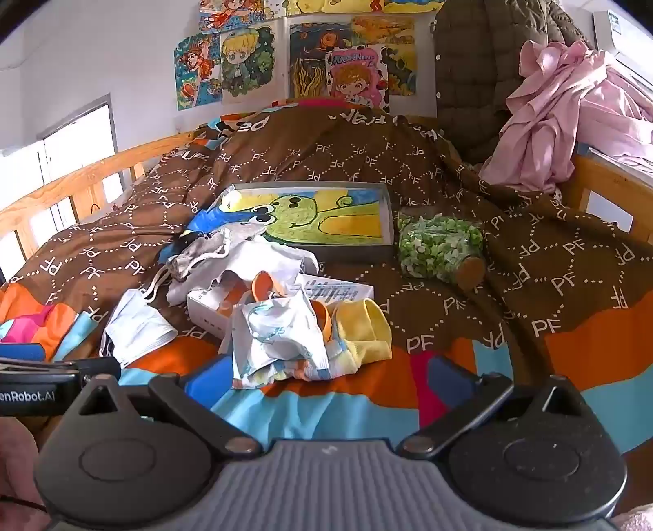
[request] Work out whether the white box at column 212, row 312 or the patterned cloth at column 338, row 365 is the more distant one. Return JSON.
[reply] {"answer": "white box"}
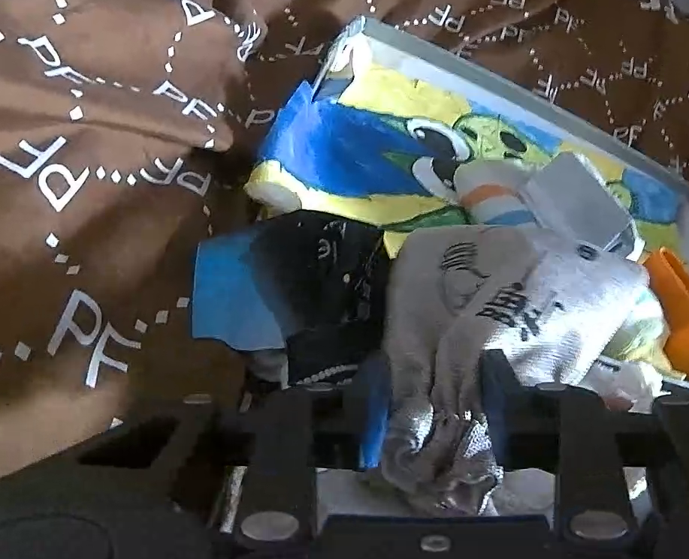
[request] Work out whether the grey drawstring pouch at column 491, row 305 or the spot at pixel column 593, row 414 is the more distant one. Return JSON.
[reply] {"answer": "grey drawstring pouch at column 491, row 305"}
